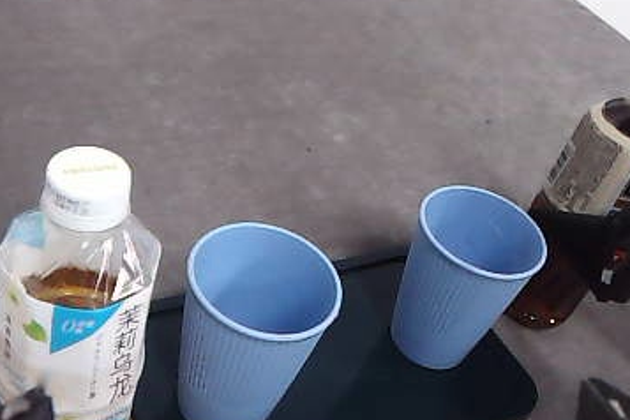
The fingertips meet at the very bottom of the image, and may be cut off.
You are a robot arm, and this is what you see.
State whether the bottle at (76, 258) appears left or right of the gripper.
I'd say left.
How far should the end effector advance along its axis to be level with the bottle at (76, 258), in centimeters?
17.0 cm.
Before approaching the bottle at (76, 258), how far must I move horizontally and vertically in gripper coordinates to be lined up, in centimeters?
The gripper should go 9.1 cm left and 5.0 cm down.
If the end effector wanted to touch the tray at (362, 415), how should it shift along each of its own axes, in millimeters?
The TCP reaches the tray at (362, 415) after a tool-frame translation of 27 mm right, 224 mm down and 322 mm forward.
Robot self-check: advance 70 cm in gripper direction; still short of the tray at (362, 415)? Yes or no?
no
